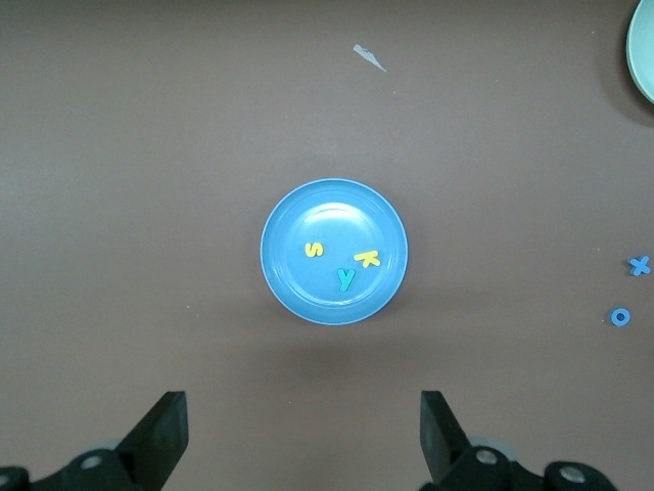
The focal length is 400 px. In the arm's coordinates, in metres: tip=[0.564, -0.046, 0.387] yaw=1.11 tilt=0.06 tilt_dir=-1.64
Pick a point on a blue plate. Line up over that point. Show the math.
Blue plate: pixel (334, 250)
Where the gripper would land: (338, 263)
Offset right in the image ≈ -0.005 m
Offset up in the image ≈ 0.020 m
Image right, in the arm's axes = (cos(yaw), sin(yaw)) = (cos(1.11), sin(1.11)) = (0.445, 0.896)
Image up, in the arm's axes = (-sin(yaw), cos(yaw)) = (-0.896, 0.445)
Move = offset right * image right + offset up * image up = -0.005 * (0.445, 0.896) + 0.020 * (-0.896, 0.445) = (-0.020, 0.004) m
New position = tip + move = (0.564, -0.046) + (-0.020, 0.004) = (0.544, -0.042) m
Length of the move = sqrt((-0.020)^2 + 0.004^2) = 0.02040 m
Lined up to begin with (within 0.02 m)? 0.02040 >= 0.02, so no
